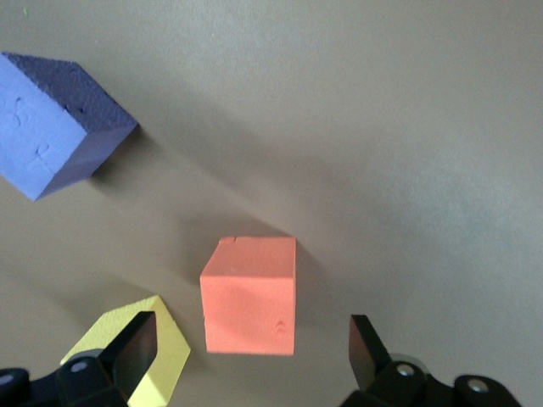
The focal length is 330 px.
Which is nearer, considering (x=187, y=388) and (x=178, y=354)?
(x=178, y=354)

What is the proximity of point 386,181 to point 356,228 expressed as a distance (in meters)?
0.042

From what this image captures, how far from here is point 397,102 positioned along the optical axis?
0.733ft

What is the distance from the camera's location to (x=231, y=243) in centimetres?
25.3

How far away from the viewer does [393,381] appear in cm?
10.1

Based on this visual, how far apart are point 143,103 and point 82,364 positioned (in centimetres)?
18.1

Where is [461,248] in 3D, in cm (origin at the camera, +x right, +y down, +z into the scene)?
(14.7, 3.3, 25.5)

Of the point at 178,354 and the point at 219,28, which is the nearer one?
the point at 219,28

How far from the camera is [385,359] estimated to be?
0.378 feet

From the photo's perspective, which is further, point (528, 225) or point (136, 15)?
point (528, 225)

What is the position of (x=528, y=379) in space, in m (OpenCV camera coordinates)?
(0.226, 0.154, 0.291)

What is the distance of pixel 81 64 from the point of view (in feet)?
0.746

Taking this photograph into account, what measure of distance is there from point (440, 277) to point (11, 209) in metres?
0.354

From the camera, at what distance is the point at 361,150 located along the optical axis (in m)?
0.235

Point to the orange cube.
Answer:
[249, 294]

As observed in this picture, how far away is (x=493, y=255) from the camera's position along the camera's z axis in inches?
10.05

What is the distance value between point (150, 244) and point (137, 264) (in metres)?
0.024

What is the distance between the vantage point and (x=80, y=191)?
0.847 ft
